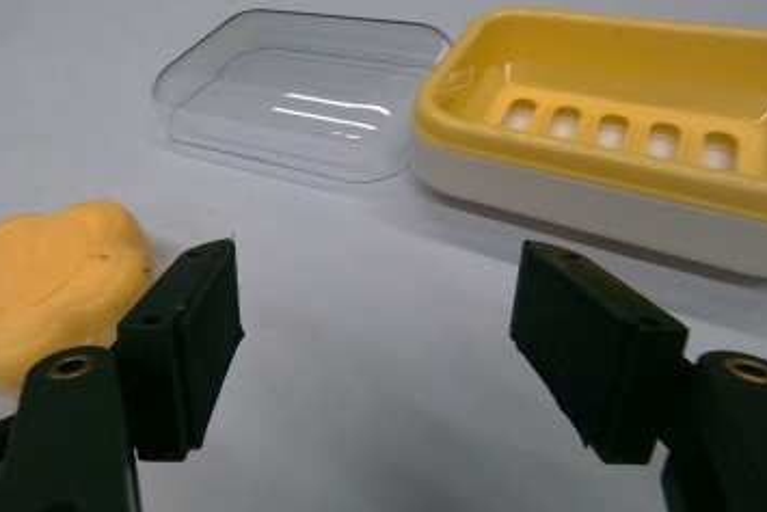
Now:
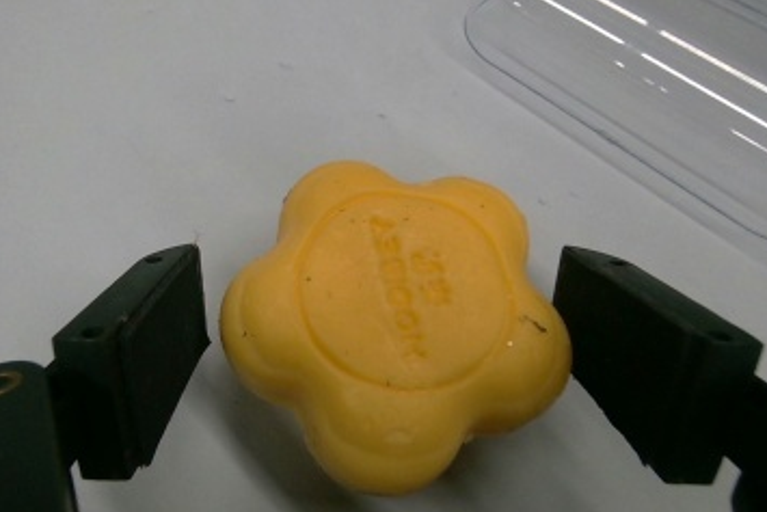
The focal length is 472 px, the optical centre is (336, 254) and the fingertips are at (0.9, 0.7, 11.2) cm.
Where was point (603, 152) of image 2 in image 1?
[253, 168]
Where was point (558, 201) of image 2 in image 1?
[220, 207]
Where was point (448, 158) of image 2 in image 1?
[145, 207]
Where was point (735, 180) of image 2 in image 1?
[336, 158]
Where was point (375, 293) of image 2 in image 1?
[7, 271]
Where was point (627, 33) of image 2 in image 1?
[269, 99]
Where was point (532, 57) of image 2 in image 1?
[208, 131]
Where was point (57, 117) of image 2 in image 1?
out of view
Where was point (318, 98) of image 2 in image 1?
[59, 199]
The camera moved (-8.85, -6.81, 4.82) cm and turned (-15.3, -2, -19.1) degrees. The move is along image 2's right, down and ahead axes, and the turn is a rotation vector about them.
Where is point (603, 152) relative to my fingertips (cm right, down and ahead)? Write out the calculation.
Same point in image 1: (253, 168)
Lens distortion: small
Corrected for the turn = (253, 168) rotated by (15.3, 2, 19.1) degrees = (320, 8)
Parallax in x = 320 - 603 = -283 px
Pixels from centre = 320 - 336 = -16 px
Depth = (focal length × move right - pixels from centre × move ahead) / parallax = (472 × (-8.85) - (-16) × 4.82) / (-283) = (-4177.2 - (-77.12)) / (-283) = -4100.08 / (-283) = 14.5 cm
Right of the camera = (x - centre x) × depth / focal length = (603 - 336) × 14.5 / 472 = 8.2 cm
Down from the camera = (y - centre y) × depth / focal length = (152 - 254) × 14.5 / 472 = -3.1 cm
Offset = (right, down, depth) - fingertips = (8.2, -3.1, 14.5) - (0.9, 0.7, 11.2) = (7.3, -3.8, 3.3) cm
Between the fingers? no
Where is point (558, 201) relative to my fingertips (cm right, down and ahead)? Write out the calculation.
Same point in image 1: (220, 207)
Lens distortion: small
Corrected for the turn = (220, 207) rotated by (15.3, 2, 19.1) degrees = (274, 40)
Parallax in x = 274 - 558 = -284 px
Pixels from centre = 274 - 336 = -62 px
Depth = (focal length × move right - pixels from centre × move ahead) / parallax = (472 × (-8.85) - (-62) × 4.82) / (-284) = (-4177.2 - (-298.84)) / (-284) = -3878.36 / (-284) = 13.7 cm
Right of the camera = (x - centre x) × depth / focal length = (558 - 336) × 13.7 / 472 = 6.4 cm
Down from the camera = (y - centre y) × depth / focal length = (201 - 254) × 13.7 / 472 = -1.5 cm
Offset = (right, down, depth) - fingertips = (6.4, -1.5, 13.7) - (0.9, 0.7, 11.2) = (5.5, -2.2, 2.5) cm
Between the fingers? no
